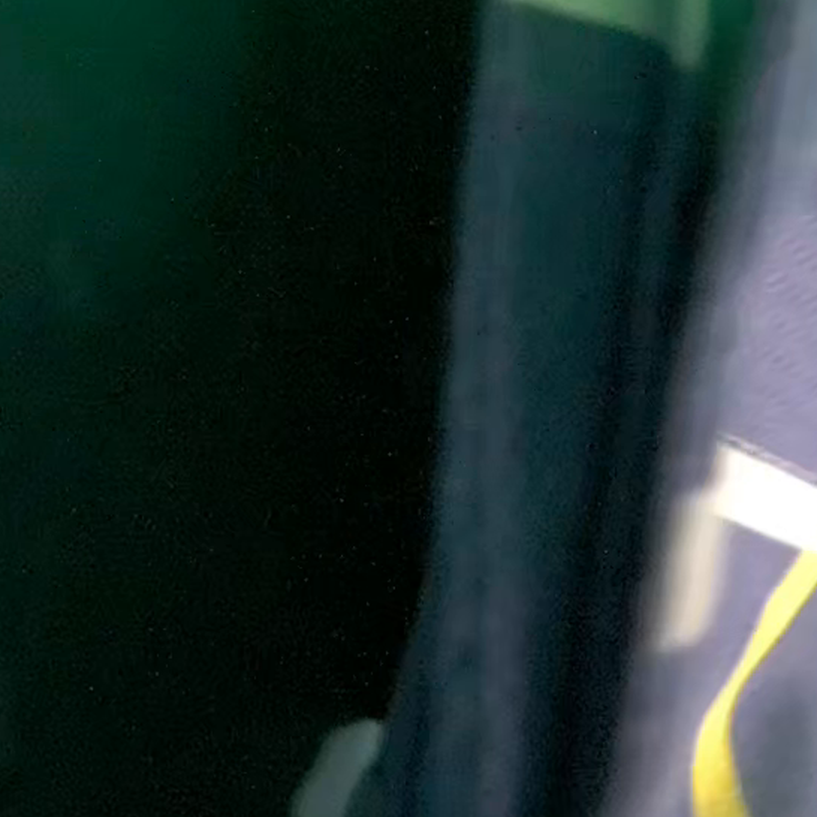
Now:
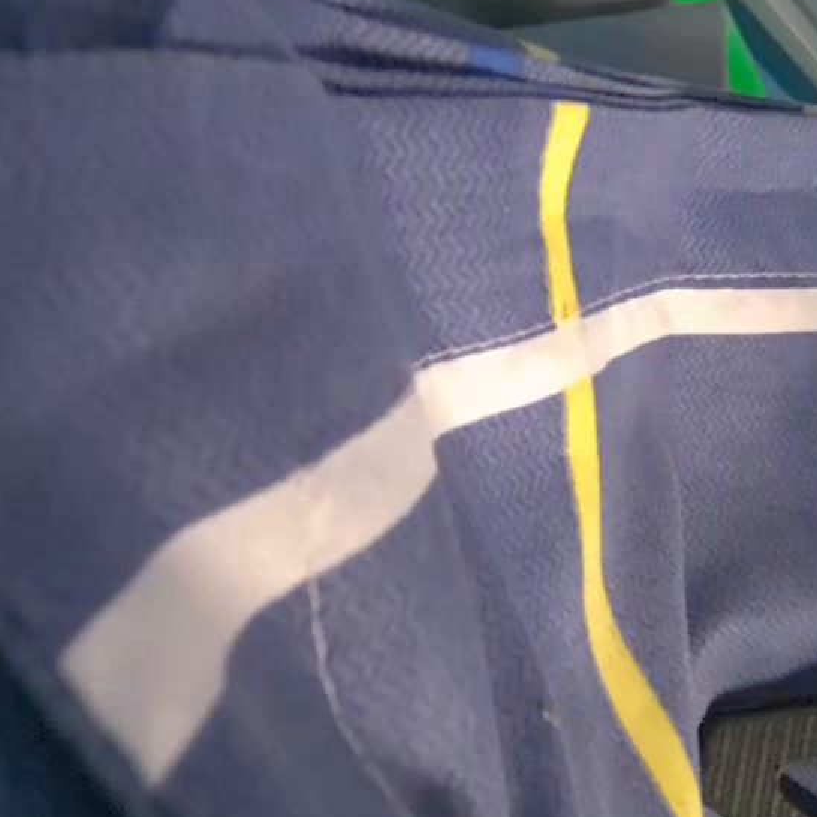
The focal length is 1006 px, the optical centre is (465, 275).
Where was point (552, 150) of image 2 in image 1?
moved
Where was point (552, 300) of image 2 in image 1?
moved
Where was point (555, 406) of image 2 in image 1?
moved
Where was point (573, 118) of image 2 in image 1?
moved
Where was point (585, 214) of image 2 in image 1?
moved
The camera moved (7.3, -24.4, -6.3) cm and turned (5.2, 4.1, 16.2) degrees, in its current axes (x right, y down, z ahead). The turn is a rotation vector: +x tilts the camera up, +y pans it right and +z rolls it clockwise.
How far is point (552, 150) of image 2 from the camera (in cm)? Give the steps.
In image 1: it moved, so can't triangulate
Estimated depth ≈ 14.5 cm
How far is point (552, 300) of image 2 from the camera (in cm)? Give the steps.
In image 1: it moved, so can't triangulate
Estimated depth ≈ 14.3 cm
